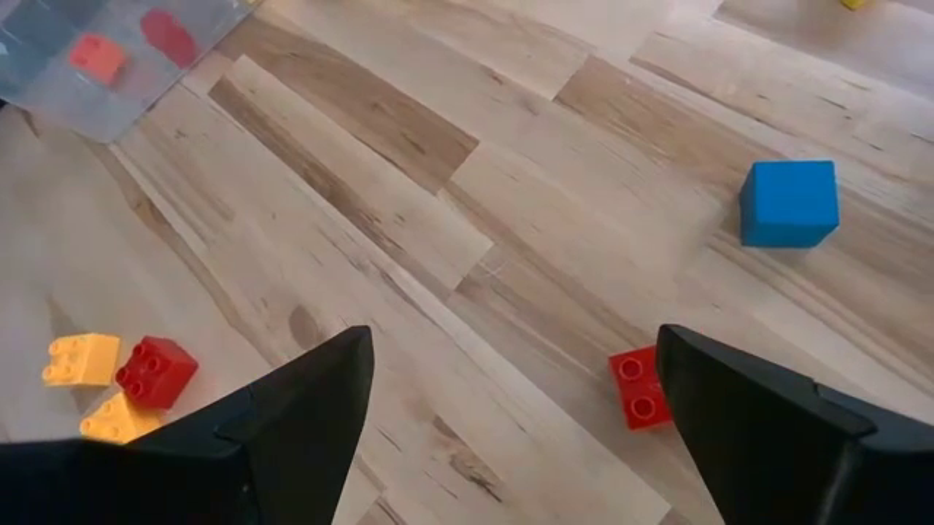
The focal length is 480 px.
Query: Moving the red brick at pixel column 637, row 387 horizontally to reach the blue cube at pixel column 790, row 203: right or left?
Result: right
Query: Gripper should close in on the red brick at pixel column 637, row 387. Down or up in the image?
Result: down
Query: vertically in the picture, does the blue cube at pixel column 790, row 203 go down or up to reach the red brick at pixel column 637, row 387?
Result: down
